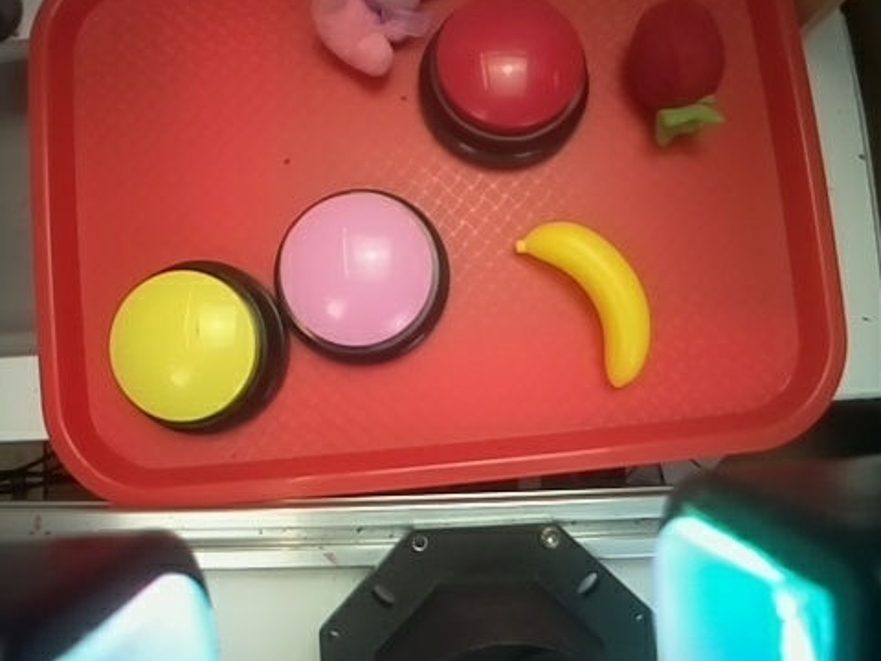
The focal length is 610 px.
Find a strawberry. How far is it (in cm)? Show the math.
Position in the image: (674, 67)
Edges: (653, 8), (701, 125)
Apparent size = √((701 − 653)² + (125 − 8)²) = 126 px
True size ≈ 6.3 cm
Depth = focal length × true size ÷ apparent size = 610 × 6.3 ÷ 126 = 30.5 cm
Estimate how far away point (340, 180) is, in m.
0.318
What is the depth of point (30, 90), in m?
0.313
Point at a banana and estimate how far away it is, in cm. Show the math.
Position in the image: (597, 294)
Edges: (550, 224), (645, 361)
Apparent size = √((645 − 550)² + (361 − 224)²) = 167 px
True size ≈ 8.4 cm
Depth = focal length × true size ÷ apparent size = 610 × 8.4 ÷ 167 = 30.7 cm
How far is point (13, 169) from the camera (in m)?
0.332
